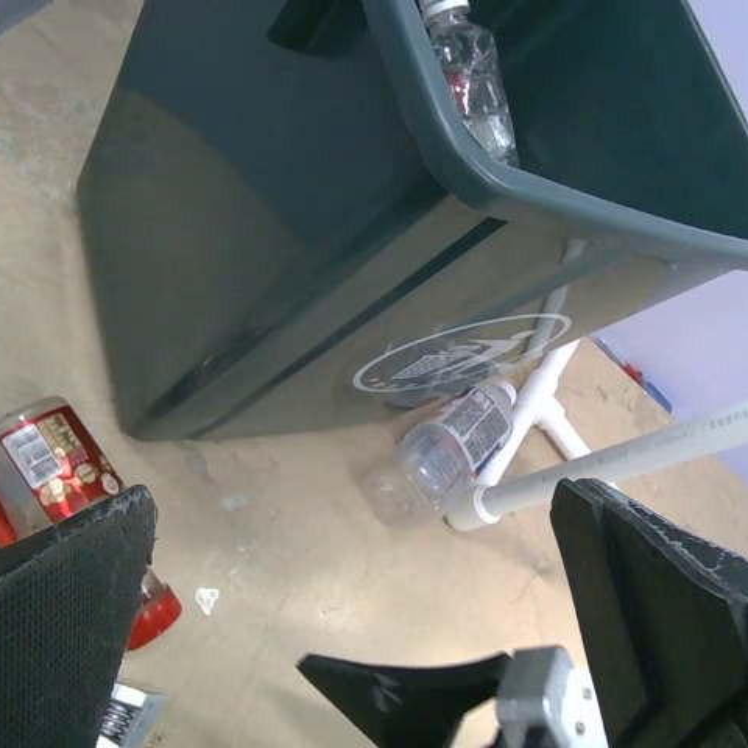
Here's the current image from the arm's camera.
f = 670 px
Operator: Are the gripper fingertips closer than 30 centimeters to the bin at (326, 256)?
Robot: Yep.
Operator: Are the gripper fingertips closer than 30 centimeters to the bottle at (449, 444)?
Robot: Nope.
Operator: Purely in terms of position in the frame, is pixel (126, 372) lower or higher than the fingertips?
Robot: Higher.
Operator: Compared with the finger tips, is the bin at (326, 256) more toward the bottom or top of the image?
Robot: Top.
